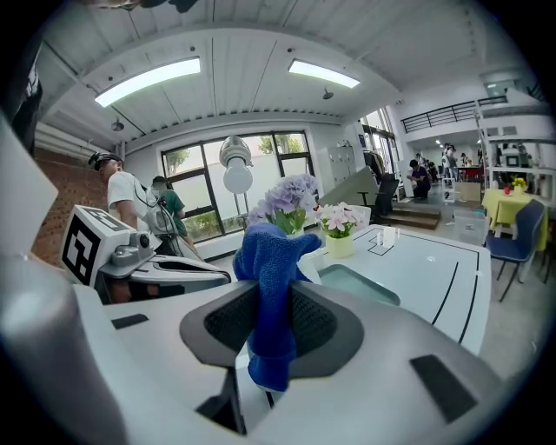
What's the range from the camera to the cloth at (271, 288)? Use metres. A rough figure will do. about 0.09 metres
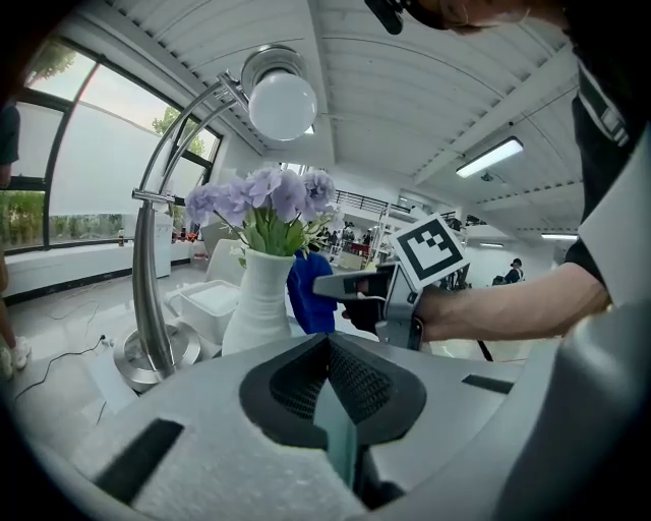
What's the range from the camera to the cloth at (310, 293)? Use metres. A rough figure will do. about 0.22 metres
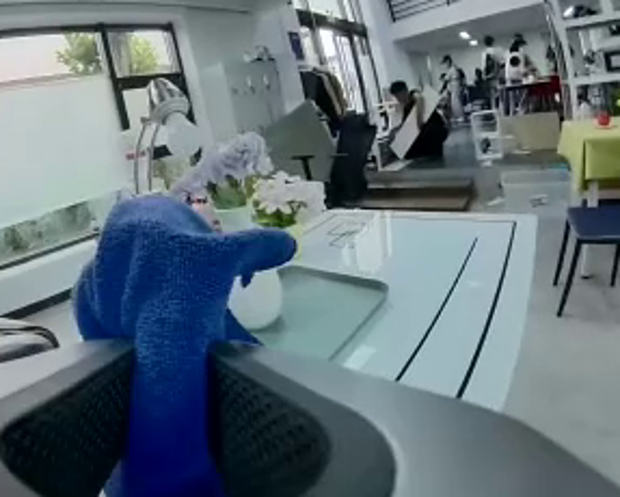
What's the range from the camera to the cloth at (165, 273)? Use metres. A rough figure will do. about 0.09 metres
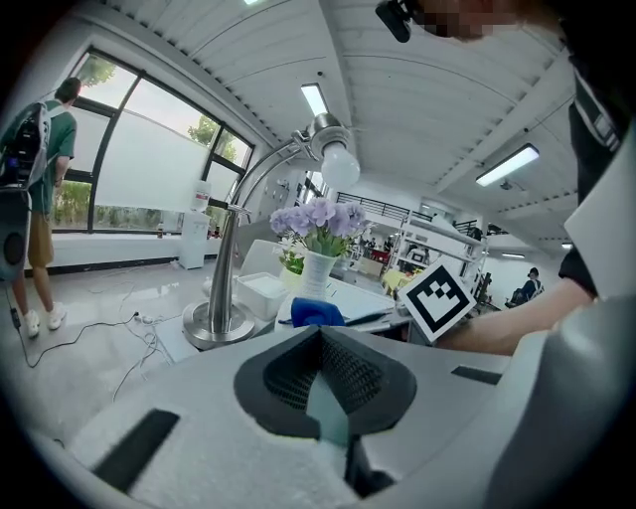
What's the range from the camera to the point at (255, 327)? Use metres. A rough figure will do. about 0.30 metres
